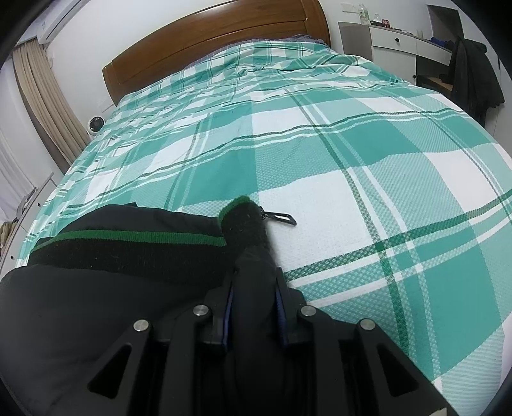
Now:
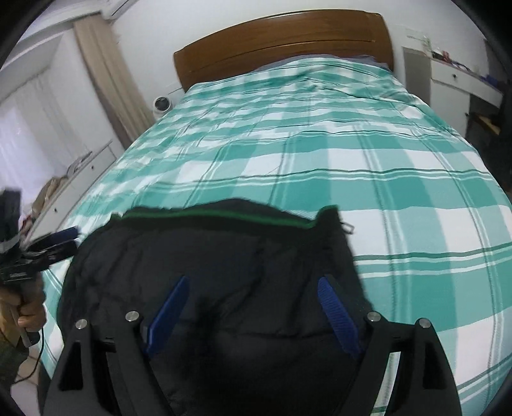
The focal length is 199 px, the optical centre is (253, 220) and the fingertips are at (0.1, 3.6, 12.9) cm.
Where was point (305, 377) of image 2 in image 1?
out of view
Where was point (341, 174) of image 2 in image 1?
[271, 137]
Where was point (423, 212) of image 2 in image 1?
[408, 161]
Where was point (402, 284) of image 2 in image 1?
[413, 294]
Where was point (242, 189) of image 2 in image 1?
[141, 189]
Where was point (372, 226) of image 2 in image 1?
[333, 197]
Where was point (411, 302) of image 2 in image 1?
[433, 319]
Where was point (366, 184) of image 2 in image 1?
[310, 141]
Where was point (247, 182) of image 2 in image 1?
[149, 180]
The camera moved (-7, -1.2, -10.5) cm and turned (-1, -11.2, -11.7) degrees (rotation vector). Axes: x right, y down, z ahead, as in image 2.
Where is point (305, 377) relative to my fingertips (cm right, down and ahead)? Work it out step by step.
Same point in image 1: out of view, so can't triangulate
Depth by eye ≈ 11.4 cm
Right of the camera ≈ 4.0 cm
Down from the camera ≈ 12.2 cm
From the fingertips = (right, down, depth) - fingertips = (4.0, 12.2, 11.4) - (0.1, 3.6, 12.9) = (3.9, 8.6, -1.5) cm
Would closing now pinch that exact spot? no
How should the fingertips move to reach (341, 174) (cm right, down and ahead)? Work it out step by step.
Same point in image 1: (271, 137)
Lens distortion: small
Without the rotation = (271, 137) rotated by (1, 11.2, 11.7) degrees = (330, 139)
Shift in y = 139 - 174 = -35 px
Pixels from centre = 139 - 220 = -81 px
Depth = (focal length * move down - pixels from centre * move ahead) / shift = (199 * (-1.2) - (-81) * (-10.5)) / (-35) = (-238.8 - 850.5) / (-35) = -1089.3 / (-35) = 31.1 cm
Right of the camera ≈ 15.1 cm
Down from the camera ≈ -7.9 cm
From the fingertips = (right, down, depth) - fingertips = (15.1, -7.9, 31.1) - (0.1, 3.6, 12.9) = (15.0, -11.5, 18.2) cm
Would closing now pinch that exact spot? no
